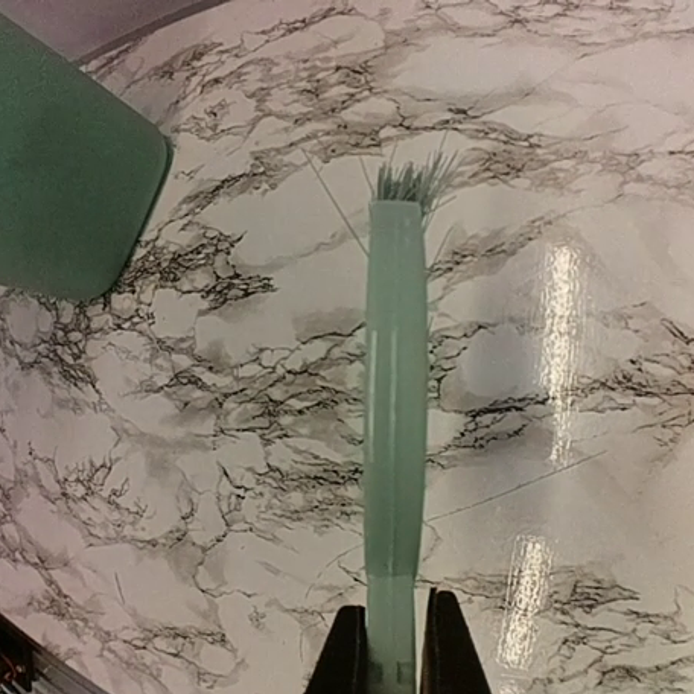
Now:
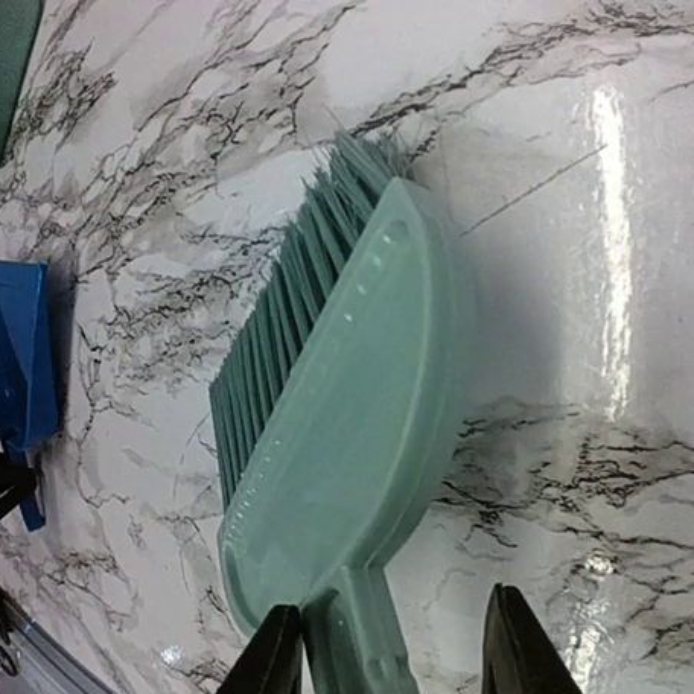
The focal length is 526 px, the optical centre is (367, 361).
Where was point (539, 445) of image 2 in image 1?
[554, 583]
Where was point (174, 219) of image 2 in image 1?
[335, 422]
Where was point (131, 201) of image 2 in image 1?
[292, 394]
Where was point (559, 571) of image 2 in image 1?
[556, 642]
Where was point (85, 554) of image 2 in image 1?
[187, 629]
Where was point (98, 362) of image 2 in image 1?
[241, 498]
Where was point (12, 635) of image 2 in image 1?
[37, 683]
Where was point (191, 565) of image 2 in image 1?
[310, 642]
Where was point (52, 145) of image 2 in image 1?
[193, 308]
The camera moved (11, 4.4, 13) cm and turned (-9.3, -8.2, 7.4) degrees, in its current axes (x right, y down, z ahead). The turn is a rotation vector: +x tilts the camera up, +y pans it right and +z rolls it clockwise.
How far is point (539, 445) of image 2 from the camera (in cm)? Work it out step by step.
In image 1: (554, 583)
Lens distortion: too large to triangulate
Depth by eye: about 13.5 cm
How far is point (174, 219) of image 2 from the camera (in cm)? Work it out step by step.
In image 1: (335, 422)
Lens distortion: too large to triangulate
Depth by eye: about 20.5 cm
